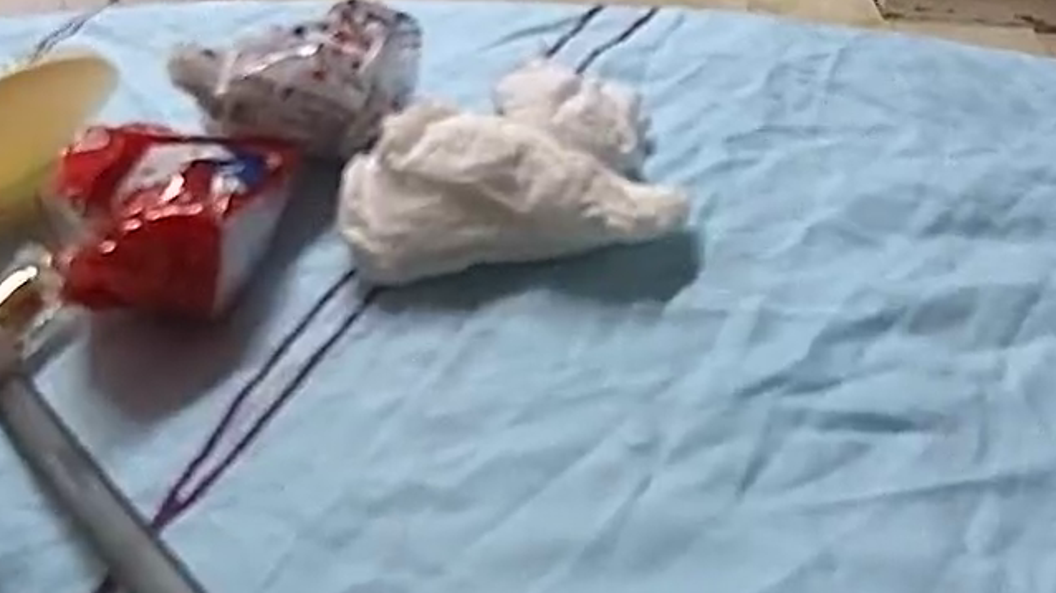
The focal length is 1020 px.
1. Which side of the crumpled silver printed wrapper seen at x=303, y=73 would you tap to send it away from the middle of the picture, right or left?
A. right
B. left
A.
2. In a copy of this image mirrored top-to-bottom, is the white tissue wad to the left or right of the crumpled silver printed wrapper seen at x=303, y=73?
A. right
B. left
A.
3. Sweeping your eyes across the image from left to right, which do you reach first, the white tissue wad or the red wrapper seen at x=171, y=231?
A. the red wrapper
B. the white tissue wad
A.
4. Which way should the camera turn, left or right, for the red wrapper seen at x=171, y=231 to still be visible after whatever is at the centre of the current view has left the frame?
A. left
B. right
A.
